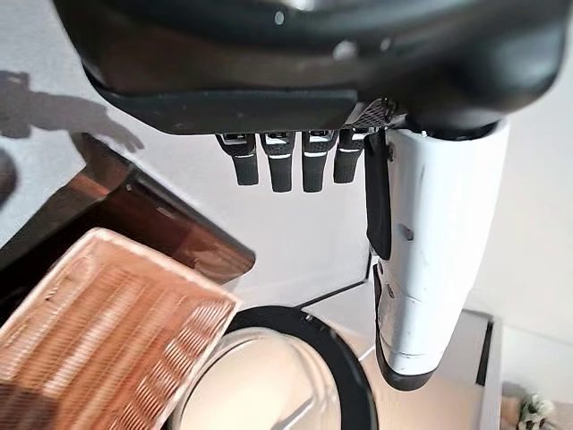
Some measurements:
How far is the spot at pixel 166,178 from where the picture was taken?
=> around 0.716 meters
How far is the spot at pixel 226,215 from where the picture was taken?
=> around 0.883 meters
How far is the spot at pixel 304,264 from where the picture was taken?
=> around 1.290 meters
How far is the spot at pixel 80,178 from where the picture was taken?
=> around 0.578 meters
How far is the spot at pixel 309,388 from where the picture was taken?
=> around 0.450 meters
